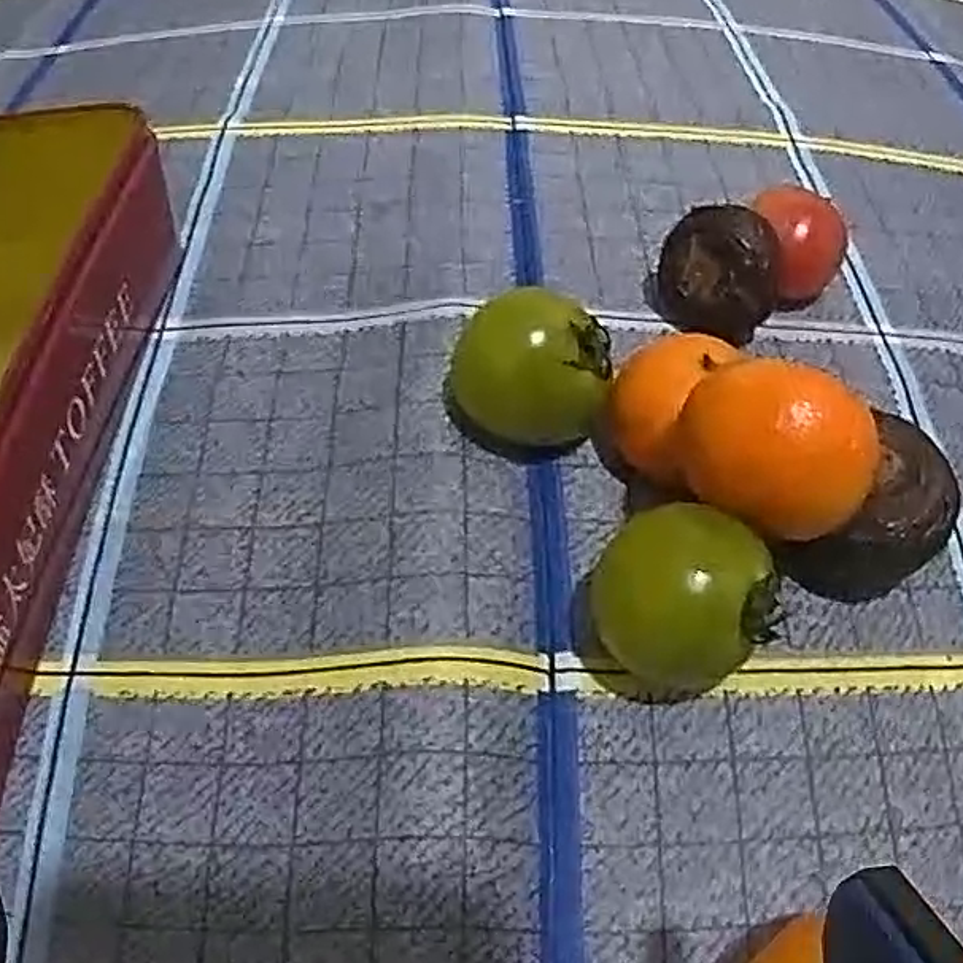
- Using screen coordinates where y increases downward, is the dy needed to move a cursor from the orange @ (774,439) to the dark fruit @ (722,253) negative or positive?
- negative
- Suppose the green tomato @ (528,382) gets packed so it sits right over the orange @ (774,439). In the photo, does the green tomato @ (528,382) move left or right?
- right
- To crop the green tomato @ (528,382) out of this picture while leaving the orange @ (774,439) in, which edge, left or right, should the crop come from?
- left
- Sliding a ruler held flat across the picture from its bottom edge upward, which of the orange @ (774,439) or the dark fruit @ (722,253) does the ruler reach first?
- the orange
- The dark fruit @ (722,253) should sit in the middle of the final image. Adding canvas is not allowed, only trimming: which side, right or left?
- left
